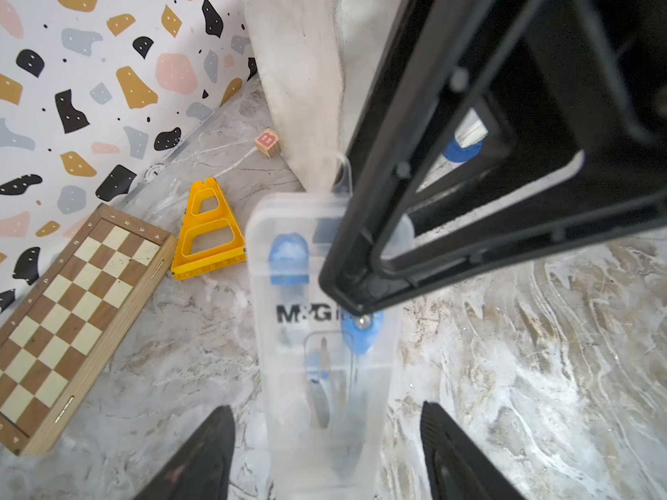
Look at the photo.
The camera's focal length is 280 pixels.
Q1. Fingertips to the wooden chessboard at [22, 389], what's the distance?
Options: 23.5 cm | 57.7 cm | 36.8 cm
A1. 36.8 cm

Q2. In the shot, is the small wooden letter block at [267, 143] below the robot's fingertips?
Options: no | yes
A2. no

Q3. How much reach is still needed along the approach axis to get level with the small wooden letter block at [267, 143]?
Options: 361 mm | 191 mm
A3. 361 mm

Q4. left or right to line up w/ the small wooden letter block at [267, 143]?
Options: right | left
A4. left

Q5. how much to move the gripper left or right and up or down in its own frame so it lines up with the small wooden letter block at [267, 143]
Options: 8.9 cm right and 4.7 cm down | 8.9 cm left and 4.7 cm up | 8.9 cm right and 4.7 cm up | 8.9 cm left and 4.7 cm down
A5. 8.9 cm left and 4.7 cm up

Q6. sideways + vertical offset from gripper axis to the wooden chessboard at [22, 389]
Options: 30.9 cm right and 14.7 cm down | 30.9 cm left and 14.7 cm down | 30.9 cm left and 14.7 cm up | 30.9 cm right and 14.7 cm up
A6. 30.9 cm left and 14.7 cm down

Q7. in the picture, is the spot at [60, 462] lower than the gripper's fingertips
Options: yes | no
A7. yes

